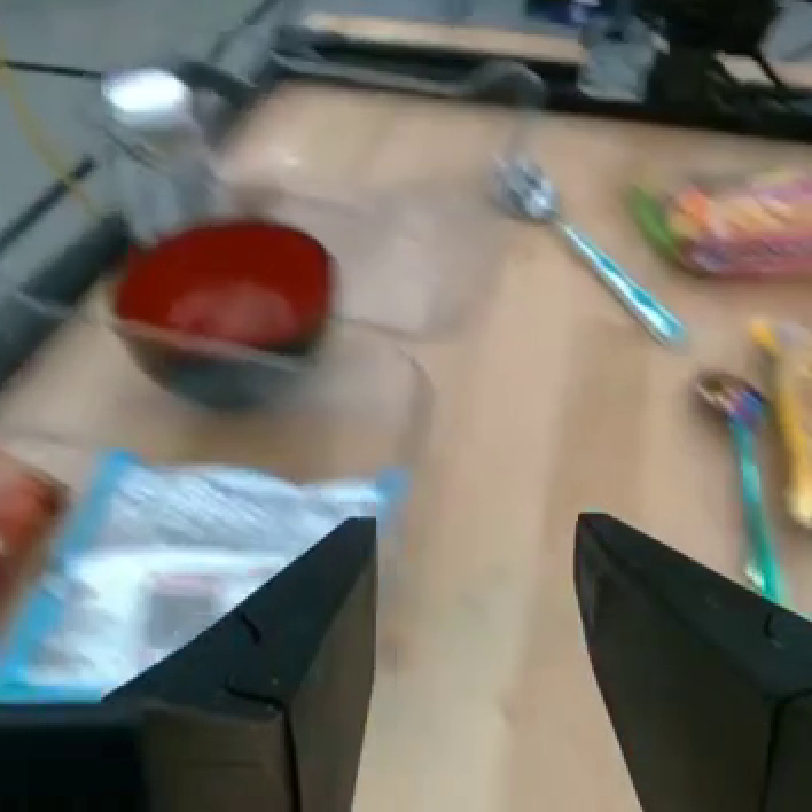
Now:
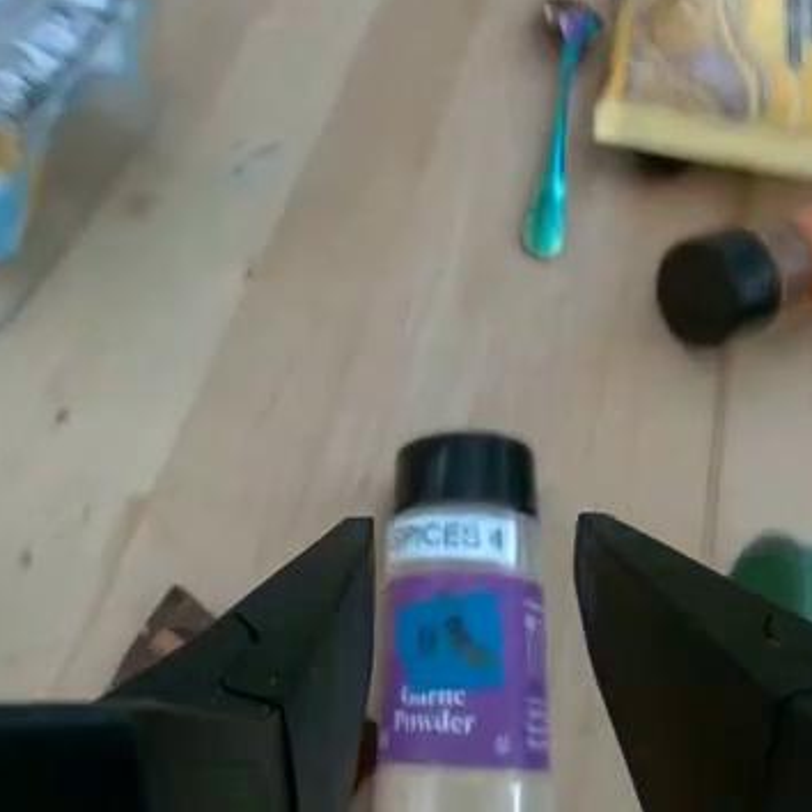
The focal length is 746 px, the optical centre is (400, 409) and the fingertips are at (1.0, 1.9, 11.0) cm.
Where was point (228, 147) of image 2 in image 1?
[456, 579]
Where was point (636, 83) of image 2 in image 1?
out of view
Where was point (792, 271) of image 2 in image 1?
out of view
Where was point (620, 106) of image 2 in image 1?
out of view
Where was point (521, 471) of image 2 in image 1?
out of view
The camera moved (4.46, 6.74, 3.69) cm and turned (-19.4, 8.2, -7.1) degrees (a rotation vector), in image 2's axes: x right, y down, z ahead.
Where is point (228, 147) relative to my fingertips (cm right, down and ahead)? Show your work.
Same point in image 1: (456, 579)
Lens distortion: small
Without the rotation = (456, 579) rotated by (19.4, -8.2, 7.1) degrees = (343, 322)
Disparity in y = 322 - 147 = 175 px
Pixels from centre = 322 - 409 = -87 px
Depth = (focal length × move down - pixels from centre × move ahead) / disparity = (746 × 6.74 - (-87) × 3.69) / 175 = (5028.04 - (-321.03)) / 175 = 5349.07 / 175 = 30.6 cm
Right of the camera = (x - centre x) × depth / focal length = (228 - 400) × 30.6 / 746 = -7.1 cm
Down from the camera = (y - centre y) × depth / focal length = (147 - 409) × 30.6 / 746 = -10.7 cm
From the fingertips = (right, down, depth) - fingertips = (-7.1, -10.7, 30.6) - (1.0, 1.9, 11.0) = (-8.1, -12.6, 19.6) cm
Between the fingers? no
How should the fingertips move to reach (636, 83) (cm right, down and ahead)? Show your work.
Same point in image 1: out of view, so can't triangulate
Depth ≈ 31.0 cm
Right of the camera = (x - centre x) × depth / focal length = (636 - 400) × 31.0 / 746 = 9.8 cm
Down from the camera = (y - centre y) × depth / focal length = (83 - 409) × 31.0 / 746 = -13.5 cm
From the fingertips = (right, down, depth) - fingertips = (9.8, -13.5, 31.0) - (1.0, 1.9, 11.0) = (8.8, -15.4, 20.0) cm
Between the fingers? no
